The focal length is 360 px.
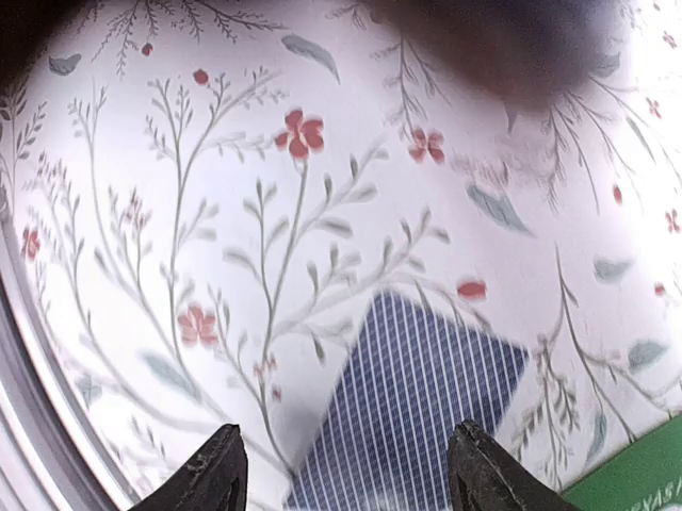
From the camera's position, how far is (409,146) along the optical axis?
0.413ft

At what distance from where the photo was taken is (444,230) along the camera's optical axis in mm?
123

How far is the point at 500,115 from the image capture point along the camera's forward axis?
0.13 m

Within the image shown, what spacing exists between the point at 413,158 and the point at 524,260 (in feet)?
0.18

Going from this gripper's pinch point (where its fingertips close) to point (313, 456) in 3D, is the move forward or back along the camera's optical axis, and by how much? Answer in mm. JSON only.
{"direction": "forward", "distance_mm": 21}

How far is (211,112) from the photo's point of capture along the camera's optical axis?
0.13 meters

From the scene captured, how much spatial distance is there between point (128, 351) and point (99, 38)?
0.493 feet

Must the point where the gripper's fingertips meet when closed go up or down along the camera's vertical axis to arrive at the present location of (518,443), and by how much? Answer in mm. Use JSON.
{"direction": "down", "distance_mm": 21}

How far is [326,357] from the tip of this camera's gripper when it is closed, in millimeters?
31

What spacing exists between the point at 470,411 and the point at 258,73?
0.15 meters

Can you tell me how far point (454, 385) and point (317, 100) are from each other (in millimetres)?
114

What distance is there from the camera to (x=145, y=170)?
0.406 ft

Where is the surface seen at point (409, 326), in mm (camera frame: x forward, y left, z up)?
(119, -22, -25)

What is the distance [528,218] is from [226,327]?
11.6cm

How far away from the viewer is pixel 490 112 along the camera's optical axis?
0.13m

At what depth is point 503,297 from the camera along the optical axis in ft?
0.40

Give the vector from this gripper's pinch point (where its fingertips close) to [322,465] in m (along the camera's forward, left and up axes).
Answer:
(0.020, 0.009, -0.023)

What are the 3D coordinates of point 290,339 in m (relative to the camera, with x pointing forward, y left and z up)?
(0.118, 0.018, -0.029)

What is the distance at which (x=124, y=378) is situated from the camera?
11.5 centimetres

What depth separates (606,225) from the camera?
4.90 inches

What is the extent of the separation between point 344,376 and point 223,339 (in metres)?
0.04

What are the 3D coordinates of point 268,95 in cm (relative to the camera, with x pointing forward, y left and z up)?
(12.7, 2.8, 6.0)
